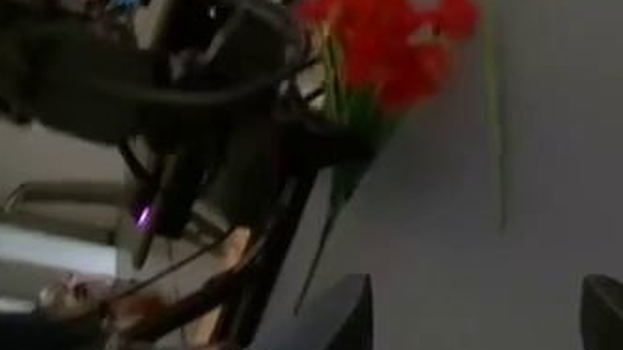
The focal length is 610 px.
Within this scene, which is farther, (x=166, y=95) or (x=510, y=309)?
(x=166, y=95)

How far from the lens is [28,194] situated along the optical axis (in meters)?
1.746

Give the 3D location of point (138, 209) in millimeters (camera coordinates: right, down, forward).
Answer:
(-273, 57, 1050)

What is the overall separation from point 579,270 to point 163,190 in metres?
0.839

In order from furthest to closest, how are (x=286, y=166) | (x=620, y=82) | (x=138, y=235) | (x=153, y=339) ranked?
(x=138, y=235)
(x=153, y=339)
(x=286, y=166)
(x=620, y=82)

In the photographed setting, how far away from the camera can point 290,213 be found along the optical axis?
62.0cm

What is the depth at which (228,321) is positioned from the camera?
65.4 cm

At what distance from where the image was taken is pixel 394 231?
0.441 meters

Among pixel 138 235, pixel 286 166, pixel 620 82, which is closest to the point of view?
pixel 620 82

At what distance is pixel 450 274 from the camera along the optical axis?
0.366 metres

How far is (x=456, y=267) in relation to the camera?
364 mm

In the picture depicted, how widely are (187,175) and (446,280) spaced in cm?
71.8

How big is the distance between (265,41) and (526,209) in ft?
0.686

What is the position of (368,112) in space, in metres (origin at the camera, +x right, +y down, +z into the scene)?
(0.045, -0.048, 0.469)

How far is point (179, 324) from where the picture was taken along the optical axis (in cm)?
62.8

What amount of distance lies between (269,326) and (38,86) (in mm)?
330

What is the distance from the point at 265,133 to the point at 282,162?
2.7cm

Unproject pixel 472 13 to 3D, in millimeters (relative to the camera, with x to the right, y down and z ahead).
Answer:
(114, -115, 419)

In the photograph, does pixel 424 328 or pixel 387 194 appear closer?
pixel 424 328

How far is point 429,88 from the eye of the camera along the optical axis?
1.450 ft

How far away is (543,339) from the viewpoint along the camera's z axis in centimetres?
28.3

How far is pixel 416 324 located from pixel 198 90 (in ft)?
0.688

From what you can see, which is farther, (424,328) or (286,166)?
(286,166)
